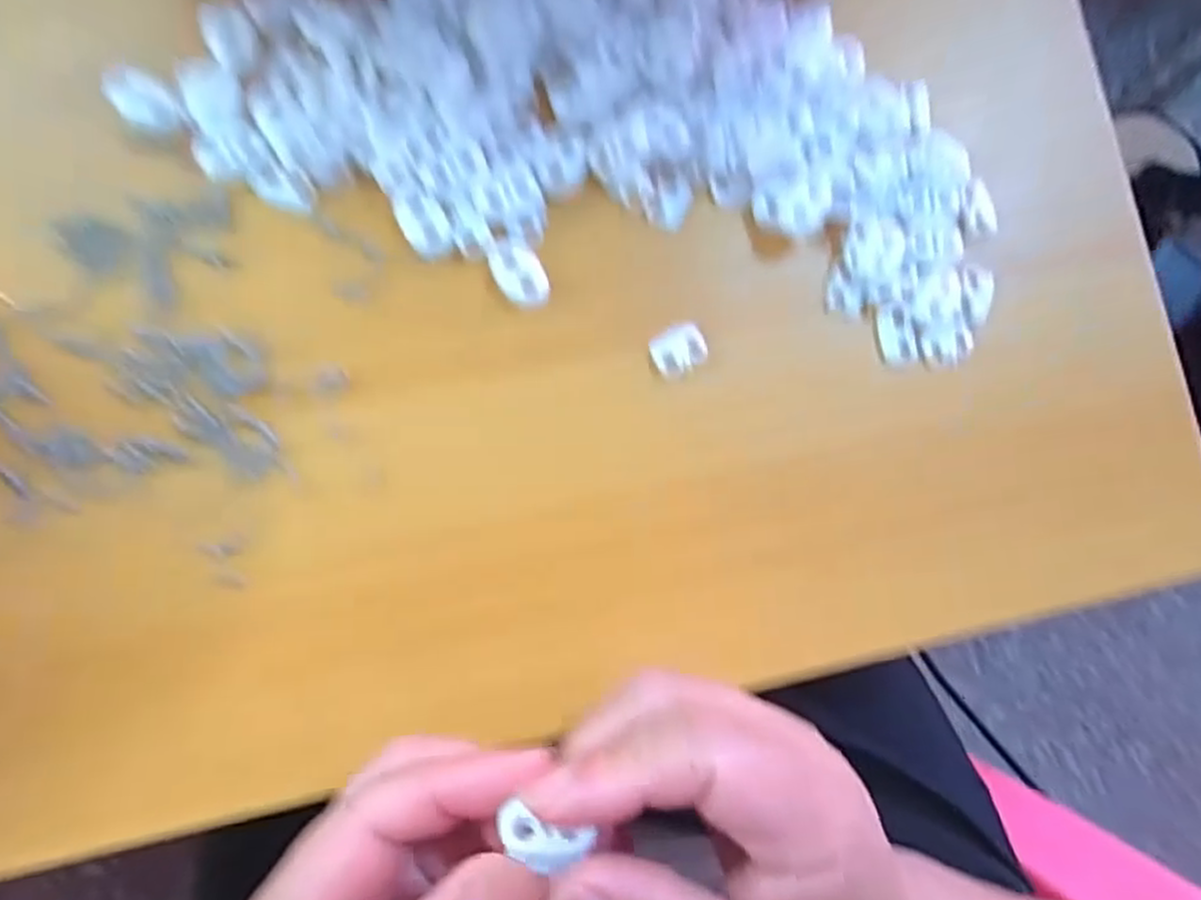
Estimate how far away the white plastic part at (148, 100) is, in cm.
23.9
